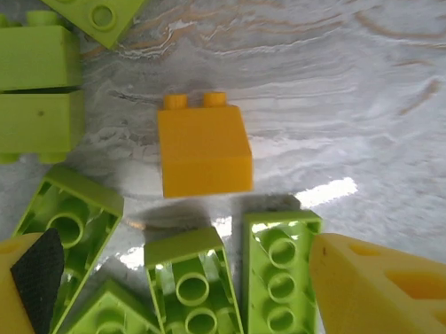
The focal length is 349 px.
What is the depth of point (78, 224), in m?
0.133
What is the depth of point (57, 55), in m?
0.109
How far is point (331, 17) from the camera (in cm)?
14.9
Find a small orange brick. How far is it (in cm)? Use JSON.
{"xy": [205, 151], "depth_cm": 12.0}
